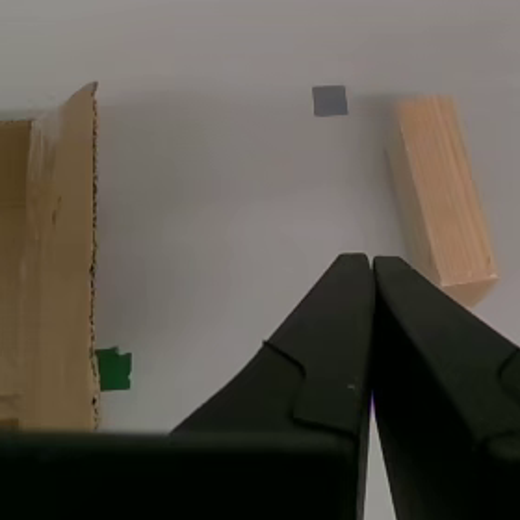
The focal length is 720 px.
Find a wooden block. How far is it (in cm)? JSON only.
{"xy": [444, 223], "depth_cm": 41.9}
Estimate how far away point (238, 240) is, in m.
0.477
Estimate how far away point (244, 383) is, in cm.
6.6
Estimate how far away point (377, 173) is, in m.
0.501
